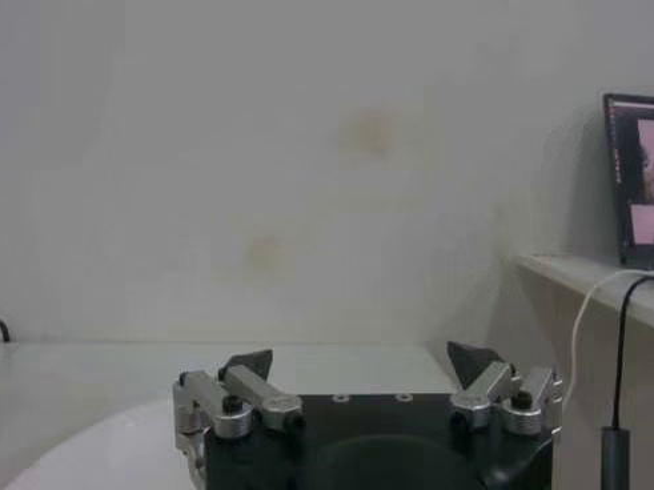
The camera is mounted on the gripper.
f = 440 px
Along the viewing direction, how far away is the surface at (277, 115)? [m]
0.599 meters
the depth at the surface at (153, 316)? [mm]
640 millimeters
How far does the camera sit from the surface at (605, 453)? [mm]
407 millimeters
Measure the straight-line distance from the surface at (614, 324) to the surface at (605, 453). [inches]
12.8 inches
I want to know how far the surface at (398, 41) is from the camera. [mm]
592 millimeters
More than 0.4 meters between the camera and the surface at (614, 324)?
yes
